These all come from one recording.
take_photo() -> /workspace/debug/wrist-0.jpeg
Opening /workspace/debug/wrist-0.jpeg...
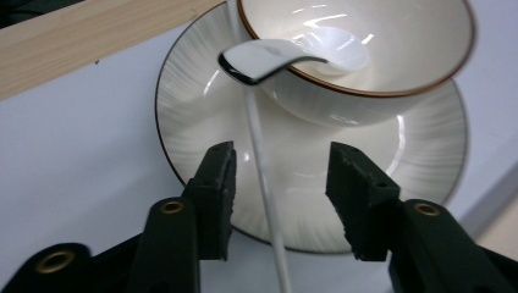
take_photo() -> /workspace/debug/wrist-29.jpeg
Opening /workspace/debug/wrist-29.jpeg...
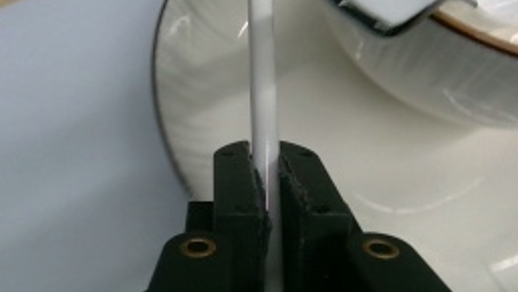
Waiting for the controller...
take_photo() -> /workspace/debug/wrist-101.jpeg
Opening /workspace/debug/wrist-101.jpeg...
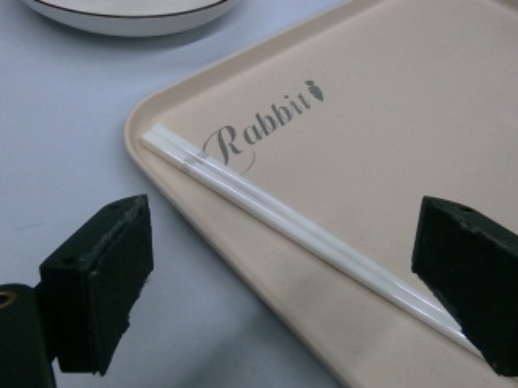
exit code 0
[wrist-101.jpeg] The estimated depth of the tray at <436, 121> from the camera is 23.6 centimetres.
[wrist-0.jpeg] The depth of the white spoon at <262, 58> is 9.0 centimetres.
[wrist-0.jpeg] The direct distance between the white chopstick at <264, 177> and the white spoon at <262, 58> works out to 7.9 centimetres.
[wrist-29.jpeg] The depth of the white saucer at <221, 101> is 15.4 centimetres.
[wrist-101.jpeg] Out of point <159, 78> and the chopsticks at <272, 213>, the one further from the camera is point <159, 78>.
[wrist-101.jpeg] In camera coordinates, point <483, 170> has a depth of 21.7 centimetres.
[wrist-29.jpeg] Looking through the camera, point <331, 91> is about 16.5 centimetres away.
